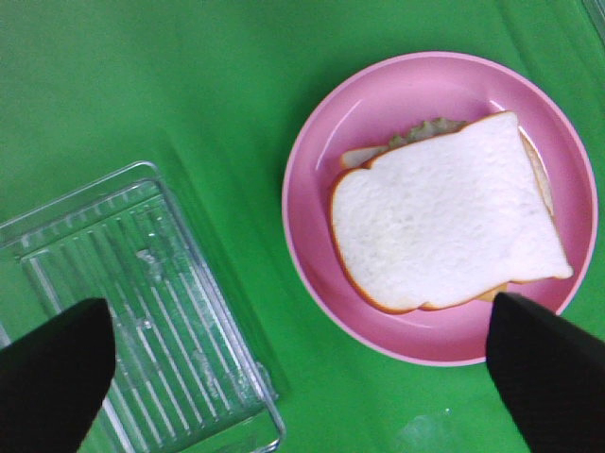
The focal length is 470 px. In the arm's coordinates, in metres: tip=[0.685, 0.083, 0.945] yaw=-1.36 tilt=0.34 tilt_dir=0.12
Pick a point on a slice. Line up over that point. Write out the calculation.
Slice: at (440, 207)
Spot straight below the gripper: (285, 245)
Offset right in the image ≈ 0.100 m
Offset up in the image ≈ 0.027 m
Image right, in the arm's axes = (cos(yaw), sin(yaw)) = (cos(-1.36), sin(-1.36)) = (0.209, -0.978)
Image up, in the arm's axes = (-sin(yaw), cos(yaw)) = (0.978, 0.209)
Move = offset right × image right + offset up × image up = 0.100 × (0.209, -0.978) + 0.027 × (0.978, 0.209) = (0.047, -0.092) m
Target = tip + move = (0.685, 0.083) + (0.047, -0.092) = (0.732, -0.009) m
Distance to move = √(0.047² + (-0.092)²) = 0.103 m
Lined up before the move (within 0.02 m)? 0.103 ≥ 0.02, so no
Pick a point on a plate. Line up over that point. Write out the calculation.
Plate: at (404, 90)
Spot straight below the gripper: (285, 245)
Offset right in the image ≈ 0.082 m
Offset up in the image ≈ 0.108 m
Image right, in the arm's axes = (cos(yaw), sin(yaw)) = (cos(-1.36), sin(-1.36)) = (0.209, -0.978)
Image up, in the arm's axes = (-sin(yaw), cos(yaw)) = (0.978, 0.209)
Move = offset right × image right + offset up × image up = 0.082 × (0.209, -0.978) + 0.108 × (0.978, 0.209) = (0.123, -0.058) m
Target = tip + move = (0.685, 0.083) + (0.123, -0.058) = (0.808, 0.025) m
Distance to move = √(0.123² + (-0.058)²) = 0.136 m
Lined up before the move (within 0.02 m)? 0.136 ≥ 0.02, so no
